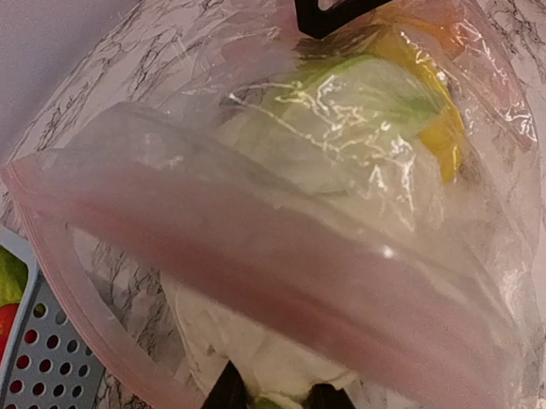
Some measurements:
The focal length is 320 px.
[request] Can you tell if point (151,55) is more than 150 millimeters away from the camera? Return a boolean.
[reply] true
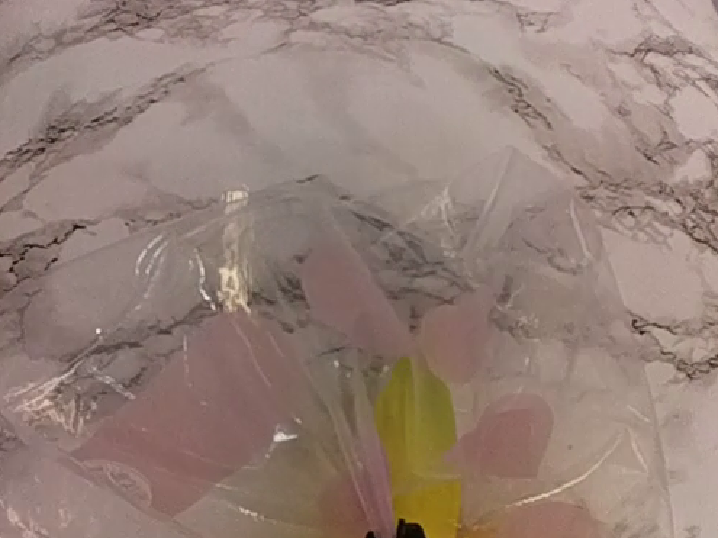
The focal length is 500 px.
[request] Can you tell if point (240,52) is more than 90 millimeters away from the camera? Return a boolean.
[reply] true
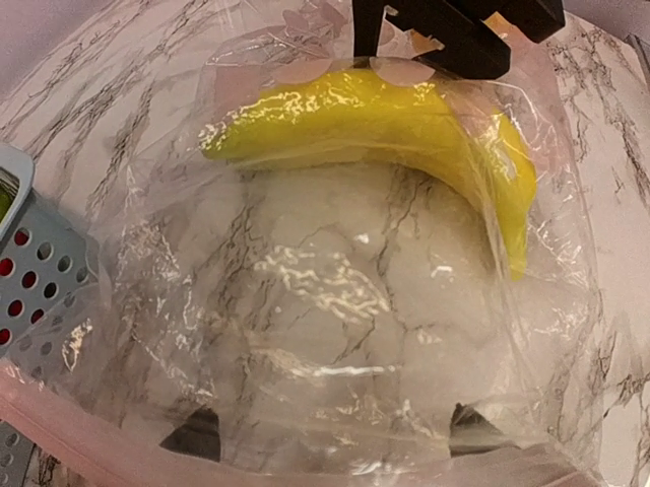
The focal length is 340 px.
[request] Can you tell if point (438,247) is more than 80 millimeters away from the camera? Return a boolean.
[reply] true
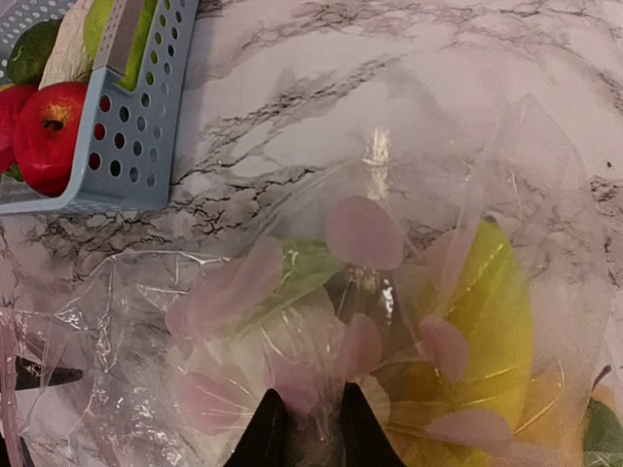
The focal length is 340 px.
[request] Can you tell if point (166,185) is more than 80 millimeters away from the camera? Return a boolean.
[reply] true
